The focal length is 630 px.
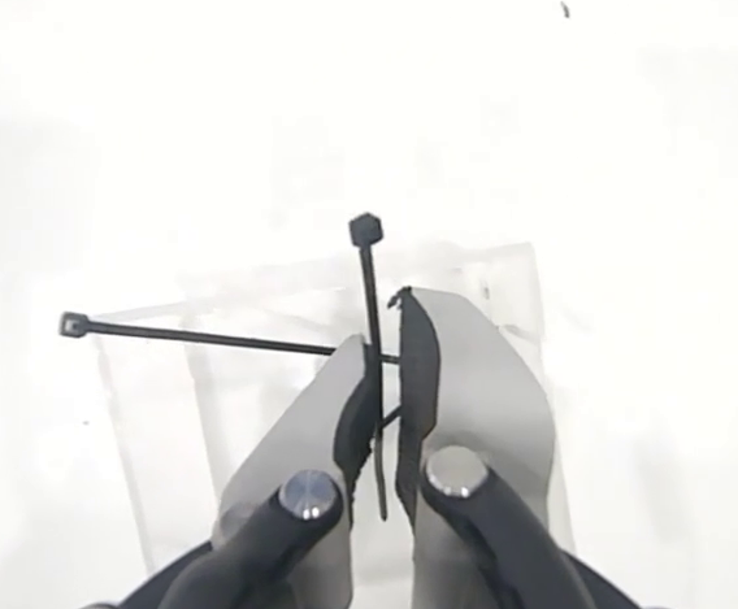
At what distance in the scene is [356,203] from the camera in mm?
158

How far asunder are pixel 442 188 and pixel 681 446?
98 mm

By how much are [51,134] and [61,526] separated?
10.8 centimetres

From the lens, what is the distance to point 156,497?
16.3cm

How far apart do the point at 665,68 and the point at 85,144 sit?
154 mm

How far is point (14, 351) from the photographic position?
0.16 meters

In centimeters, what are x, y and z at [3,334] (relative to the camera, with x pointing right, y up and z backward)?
(-9.9, -0.9, -16.3)

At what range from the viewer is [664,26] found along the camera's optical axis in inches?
6.01

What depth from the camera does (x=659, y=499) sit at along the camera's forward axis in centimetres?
15.8

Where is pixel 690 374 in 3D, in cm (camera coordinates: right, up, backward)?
(9.1, -2.0, -15.7)

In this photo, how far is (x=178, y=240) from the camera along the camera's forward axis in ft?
0.53

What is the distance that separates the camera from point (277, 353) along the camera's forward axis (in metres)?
0.16

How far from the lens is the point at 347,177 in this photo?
158mm

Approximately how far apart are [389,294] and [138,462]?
85 millimetres
